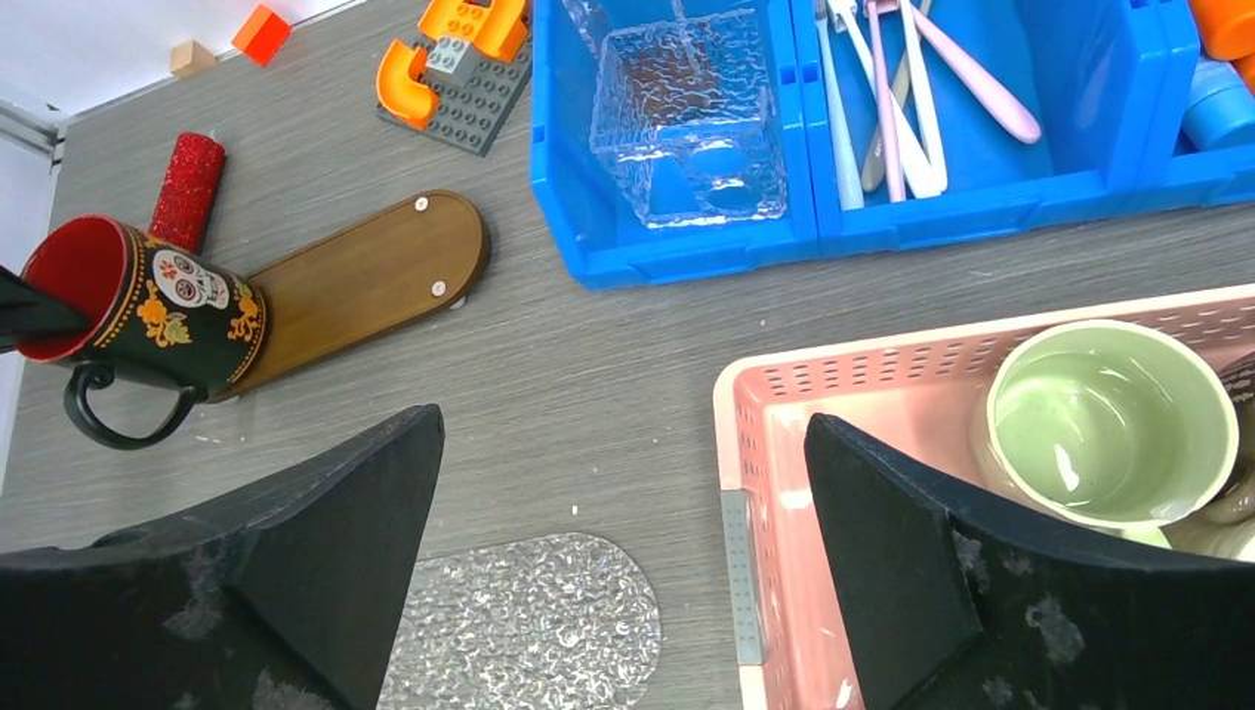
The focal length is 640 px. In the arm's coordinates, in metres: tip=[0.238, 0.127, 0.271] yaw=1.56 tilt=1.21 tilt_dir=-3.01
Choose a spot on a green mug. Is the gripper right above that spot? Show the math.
Green mug: at (1104, 429)
Going straight down, the gripper lands at: (760, 499)
Error right in the image ≈ 0.173 m
Error up in the image ≈ 0.036 m
Image right, in the arm's axes = (cos(yaw), sin(yaw)) = (cos(1.56), sin(1.56)) = (0.011, 1.000)
Image up, in the arm's axes = (-sin(yaw), cos(yaw)) = (-1.000, 0.011)
Move = error right × image right + error up × image up = 0.173 × (0.011, 1.000) + 0.036 × (-1.000, 0.011) = (-0.034, 0.173) m
Goal = tip + move = (0.238, 0.127) + (-0.034, 0.173) = (0.204, 0.300) m
Length of the move = √((-0.034)² + 0.173²) = 0.176 m
Lined up (within 0.02 m)? 0.176 ≥ 0.02, so no
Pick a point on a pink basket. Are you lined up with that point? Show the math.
Pink basket: at (900, 383)
Going straight down, the gripper lands at: (760, 499)
Error right in the image ≈ 0.076 m
Error up in the image ≈ 0.067 m
Image right, in the arm's axes = (cos(yaw), sin(yaw)) = (cos(1.56), sin(1.56)) = (0.011, 1.000)
Image up, in the arm's axes = (-sin(yaw), cos(yaw)) = (-1.000, 0.011)
Move = error right × image right + error up × image up = 0.076 × (0.011, 1.000) + 0.067 × (-1.000, 0.011) = (-0.066, 0.077) m
Goal = tip + move = (0.238, 0.127) + (-0.066, 0.077) = (0.172, 0.204) m
Length of the move = √((-0.066)² + 0.077²) = 0.101 m
Lined up (within 0.02 m)? 0.101 ≥ 0.02, so no
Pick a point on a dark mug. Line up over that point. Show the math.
Dark mug: at (172, 309)
Going straight down, the gripper lands at: (760, 499)
Error right in the image ≈ -0.382 m
Error up in the image ≈ 0.130 m
Image right, in the arm's axes = (cos(yaw), sin(yaw)) = (cos(1.56), sin(1.56)) = (0.011, 1.000)
Image up, in the arm's axes = (-sin(yaw), cos(yaw)) = (-1.000, 0.011)
Move = error right × image right + error up × image up = -0.382 × (0.011, 1.000) + 0.130 × (-1.000, 0.011) = (-0.134, -0.381) m
Goal = tip + move = (0.238, 0.127) + (-0.134, -0.381) = (0.104, -0.254) m
Length of the move = √((-0.134)² + (-0.381)²) = 0.404 m
Lined up before the move (within 0.02 m)? 0.404 ≥ 0.02, so no
